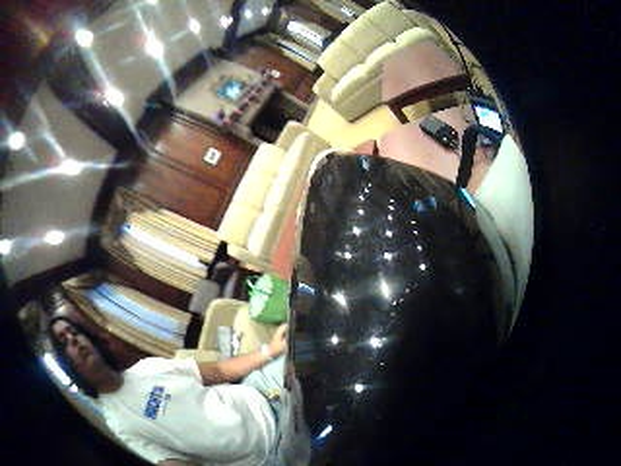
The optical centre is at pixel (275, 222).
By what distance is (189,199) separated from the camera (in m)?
3.180

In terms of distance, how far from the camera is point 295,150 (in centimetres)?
169.3

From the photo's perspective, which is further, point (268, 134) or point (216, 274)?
point (268, 134)

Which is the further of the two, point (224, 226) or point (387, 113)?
point (224, 226)

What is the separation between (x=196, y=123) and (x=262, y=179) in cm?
280.3

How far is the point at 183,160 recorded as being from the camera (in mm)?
3083

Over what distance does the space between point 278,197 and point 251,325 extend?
1.176m

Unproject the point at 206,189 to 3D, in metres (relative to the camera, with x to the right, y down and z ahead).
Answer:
(-1.619, -0.797, 3.310)

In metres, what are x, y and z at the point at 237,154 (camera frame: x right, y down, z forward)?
(-0.944, -1.726, 3.508)

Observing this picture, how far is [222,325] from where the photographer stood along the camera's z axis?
3.424ft

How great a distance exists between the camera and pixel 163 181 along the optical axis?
2956 mm

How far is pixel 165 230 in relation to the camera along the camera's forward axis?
2.896 m

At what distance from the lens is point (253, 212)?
6.352ft

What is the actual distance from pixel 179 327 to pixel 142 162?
12.908 feet

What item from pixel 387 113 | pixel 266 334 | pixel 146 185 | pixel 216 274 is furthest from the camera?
pixel 146 185

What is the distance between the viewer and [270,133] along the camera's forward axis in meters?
3.531

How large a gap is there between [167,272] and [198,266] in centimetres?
77.6

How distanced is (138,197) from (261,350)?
154.87 inches

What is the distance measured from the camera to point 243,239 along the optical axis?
6.094 ft

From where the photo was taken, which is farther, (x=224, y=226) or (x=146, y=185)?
(x=146, y=185)

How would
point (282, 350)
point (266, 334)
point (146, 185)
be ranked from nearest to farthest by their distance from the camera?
1. point (282, 350)
2. point (266, 334)
3. point (146, 185)

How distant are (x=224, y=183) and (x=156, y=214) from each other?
5.751 ft

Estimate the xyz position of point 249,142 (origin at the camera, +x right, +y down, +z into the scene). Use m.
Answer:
(-0.669, -2.071, 3.555)
